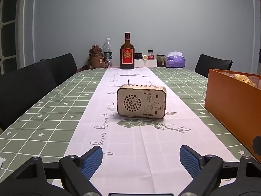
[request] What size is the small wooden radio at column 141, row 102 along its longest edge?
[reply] Roughly 11.5 cm
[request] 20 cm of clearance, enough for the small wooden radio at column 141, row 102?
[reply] Yes
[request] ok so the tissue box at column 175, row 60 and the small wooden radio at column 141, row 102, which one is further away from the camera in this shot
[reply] The tissue box
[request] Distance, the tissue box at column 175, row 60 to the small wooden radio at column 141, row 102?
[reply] Roughly 92.5 cm
